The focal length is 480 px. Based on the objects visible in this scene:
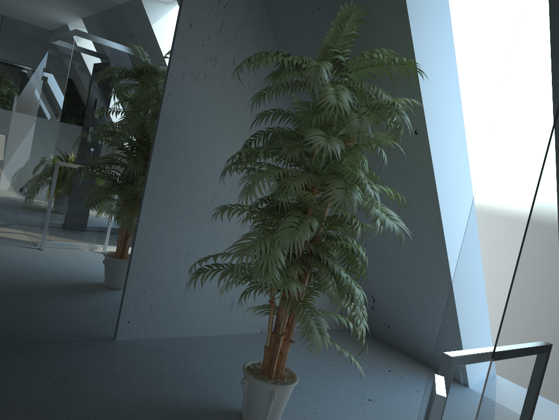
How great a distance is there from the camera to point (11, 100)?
7.91 feet

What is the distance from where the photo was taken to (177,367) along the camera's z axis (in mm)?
2811

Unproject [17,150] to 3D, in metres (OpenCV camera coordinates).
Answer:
(-1.34, -0.30, 2.47)

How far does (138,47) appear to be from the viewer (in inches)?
108

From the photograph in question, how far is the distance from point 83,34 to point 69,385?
1.79 metres

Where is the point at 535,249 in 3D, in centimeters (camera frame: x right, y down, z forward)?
(34, 5, 63)

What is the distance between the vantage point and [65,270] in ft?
8.98

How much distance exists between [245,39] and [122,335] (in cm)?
202

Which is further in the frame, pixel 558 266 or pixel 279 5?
pixel 279 5

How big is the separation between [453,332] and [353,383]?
2659mm

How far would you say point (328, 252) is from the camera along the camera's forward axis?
7.53 feet

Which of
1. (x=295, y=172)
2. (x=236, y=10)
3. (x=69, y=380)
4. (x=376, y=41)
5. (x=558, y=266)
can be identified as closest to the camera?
(x=558, y=266)

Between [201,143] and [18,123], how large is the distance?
1.04m

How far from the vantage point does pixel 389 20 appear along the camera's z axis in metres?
2.47

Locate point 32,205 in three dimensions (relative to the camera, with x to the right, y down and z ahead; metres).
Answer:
(-1.31, -0.02, 2.56)

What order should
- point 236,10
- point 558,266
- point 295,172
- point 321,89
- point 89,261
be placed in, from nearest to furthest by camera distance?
1. point 558,266
2. point 321,89
3. point 295,172
4. point 89,261
5. point 236,10

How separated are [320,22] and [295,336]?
2.30 metres

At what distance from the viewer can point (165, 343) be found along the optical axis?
3.11 metres

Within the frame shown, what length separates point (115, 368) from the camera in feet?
8.63

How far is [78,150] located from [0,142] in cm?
37

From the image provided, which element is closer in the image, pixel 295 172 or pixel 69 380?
pixel 295 172

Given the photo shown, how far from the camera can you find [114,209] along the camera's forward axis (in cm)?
284

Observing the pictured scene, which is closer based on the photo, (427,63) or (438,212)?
(427,63)
